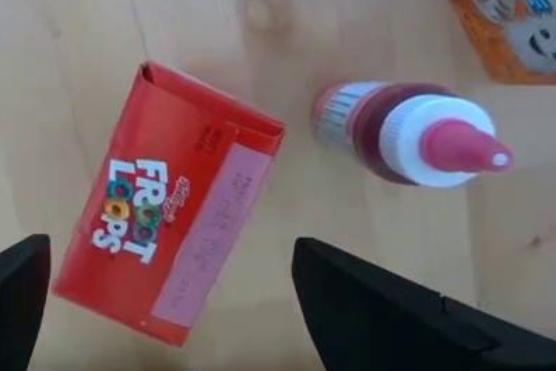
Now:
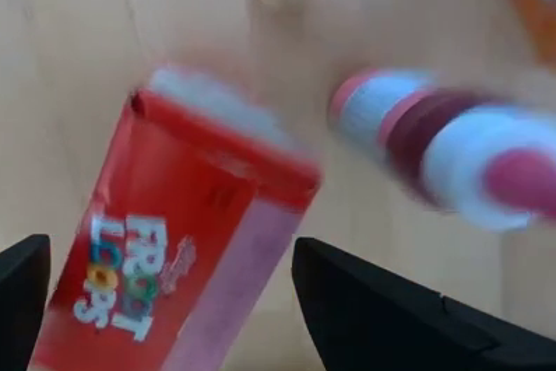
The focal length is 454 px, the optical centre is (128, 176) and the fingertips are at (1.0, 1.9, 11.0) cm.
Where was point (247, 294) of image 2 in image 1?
[230, 225]
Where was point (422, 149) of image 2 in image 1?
[378, 129]
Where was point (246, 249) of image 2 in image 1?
[228, 185]
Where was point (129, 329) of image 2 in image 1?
[137, 253]
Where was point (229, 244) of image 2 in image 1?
[215, 181]
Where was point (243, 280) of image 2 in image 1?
[226, 212]
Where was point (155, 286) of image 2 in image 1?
[158, 215]
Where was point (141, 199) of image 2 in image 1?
[148, 144]
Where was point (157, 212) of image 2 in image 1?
[159, 154]
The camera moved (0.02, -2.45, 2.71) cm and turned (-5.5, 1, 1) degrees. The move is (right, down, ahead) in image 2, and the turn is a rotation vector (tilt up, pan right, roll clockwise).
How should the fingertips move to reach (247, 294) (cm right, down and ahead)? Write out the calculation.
Match in image 1: (230, 225)
Lens distortion: small
Without the rotation = (230, 225) rotated by (5.5, -1, -1) degrees = (222, 179)
Parallax in y = 179 − 294 = -115 px
Pixels from centre = 179 − 176 = 3 px
Depth = (focal length × move down − pixels from centre × move ahead) / parallax = (454 × (-2.45) − 3 × 2.71) / (-115) = (-1112.3 − 8.13) / (-115) = -1120.43 / (-115) = 9.7 cm
Right of the camera = (x − centre x) × depth / focal length = (247 − 128) × 9.7 / 454 = 2.5 cm
Down from the camera = (y − centre y) × depth / focal length = (294 − 176) × 9.7 / 454 = 2.5 cm
Offset = (right, down, depth) − fingertips = (2.5, 2.5, 9.7) − (1.0, 1.9, 11.0) = (1.5, 0.6, -1.3) cm
Between the fingers? yes
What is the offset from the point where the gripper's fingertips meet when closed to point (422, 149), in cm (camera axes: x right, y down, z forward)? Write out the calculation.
Match in image 1: (378, 129)
Lens distortion: small
Without the rotation = (378, 129) rotated by (5.5, -1, -1) degrees = (370, 81)
Parallax in y = 81 − 149 = -68 px
Pixels from centre = 81 − 176 = -95 px
Depth = (focal length × move down − pixels from centre × move ahead) / parallax = (454 × (-2.45) − (-95) × 2.71) / (-68) = (-1112.3 − (-257.45)) / (-68) = -854.85 / (-68) = 12.6 cm
Right of the camera = (x − centre x) × depth / focal length = (422 − 128) × 12.6 / 454 = 8.2 cm
Down from the camera = (y − centre y) × depth / focal length = (149 − 176) × 12.6 / 454 = -0.7 cm
Offset = (right, down, depth) − fingertips = (8.2, -0.7, 12.6) − (1.0, 1.9, 11.0) = (7.2, -2.6, 1.6) cm
Between the fingers? no
